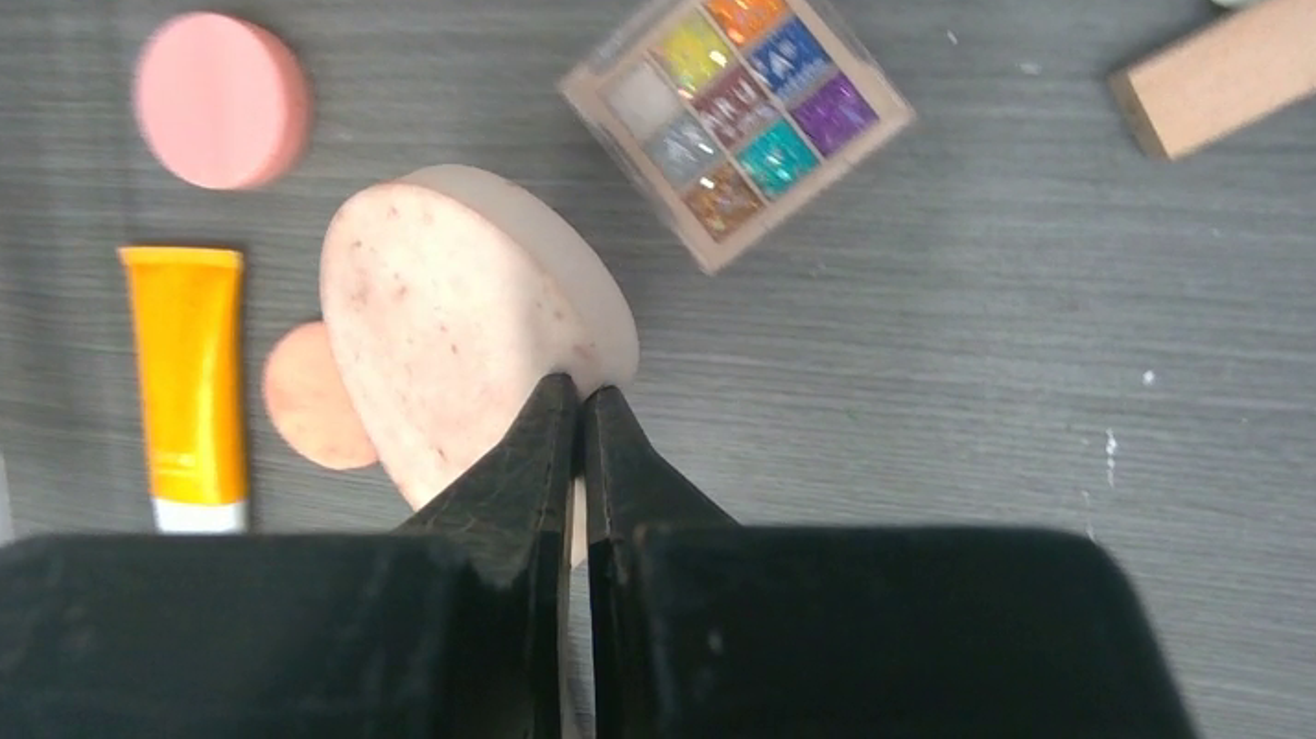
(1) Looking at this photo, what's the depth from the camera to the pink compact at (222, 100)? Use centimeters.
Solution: Seen from the camera, the pink compact at (222, 100) lies at a depth of 25.1 centimeters.
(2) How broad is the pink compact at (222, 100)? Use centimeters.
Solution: The true width of the pink compact at (222, 100) is 5.9 centimeters.
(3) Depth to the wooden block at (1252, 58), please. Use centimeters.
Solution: The wooden block at (1252, 58) sits 18.7 centimeters from the camera.
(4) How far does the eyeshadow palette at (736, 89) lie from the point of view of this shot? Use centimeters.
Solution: In camera coordinates, the eyeshadow palette at (736, 89) has a depth of 22.4 centimeters.
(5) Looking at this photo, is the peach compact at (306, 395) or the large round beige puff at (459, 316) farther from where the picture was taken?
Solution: Of the peach compact at (306, 395) and the large round beige puff at (459, 316), the one with the larger depth is the peach compact.
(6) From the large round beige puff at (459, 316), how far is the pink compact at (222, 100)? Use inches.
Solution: distance from the large round beige puff at (459, 316) to the pink compact at (222, 100) is roughly 6.0 inches
